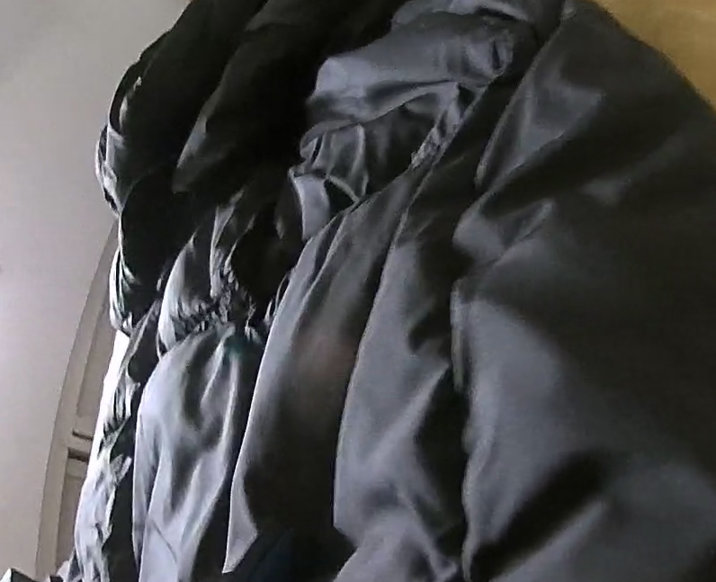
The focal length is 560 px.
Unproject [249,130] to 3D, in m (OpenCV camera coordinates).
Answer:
(-0.061, -0.085, 0.284)

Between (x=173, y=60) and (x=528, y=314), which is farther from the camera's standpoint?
(x=173, y=60)

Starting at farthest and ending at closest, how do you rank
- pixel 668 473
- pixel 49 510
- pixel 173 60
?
pixel 49 510
pixel 173 60
pixel 668 473

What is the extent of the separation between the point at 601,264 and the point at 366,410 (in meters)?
0.05

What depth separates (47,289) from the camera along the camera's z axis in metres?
1.61

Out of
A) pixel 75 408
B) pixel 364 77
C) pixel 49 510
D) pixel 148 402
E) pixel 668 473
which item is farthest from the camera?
pixel 75 408

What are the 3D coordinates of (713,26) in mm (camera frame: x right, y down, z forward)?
(102, -88, 132)

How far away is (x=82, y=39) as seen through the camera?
2.08m

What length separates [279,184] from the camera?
0.878 ft

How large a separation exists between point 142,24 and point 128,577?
236.5 centimetres

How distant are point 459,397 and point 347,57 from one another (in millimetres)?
190

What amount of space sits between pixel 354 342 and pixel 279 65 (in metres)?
0.20

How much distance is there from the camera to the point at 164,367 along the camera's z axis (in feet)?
0.81

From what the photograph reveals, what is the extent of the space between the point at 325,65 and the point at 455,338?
0.651 ft

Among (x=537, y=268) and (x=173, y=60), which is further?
(x=173, y=60)

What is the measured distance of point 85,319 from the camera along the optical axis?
165.7 cm

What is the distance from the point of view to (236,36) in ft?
0.99

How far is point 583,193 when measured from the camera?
0.08 meters

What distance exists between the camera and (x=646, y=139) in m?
0.08

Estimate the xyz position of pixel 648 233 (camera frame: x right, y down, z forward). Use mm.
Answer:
(41, -9, 72)

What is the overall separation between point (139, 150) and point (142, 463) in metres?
0.19

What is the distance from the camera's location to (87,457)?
1.47m

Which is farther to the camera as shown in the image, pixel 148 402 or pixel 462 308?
pixel 148 402
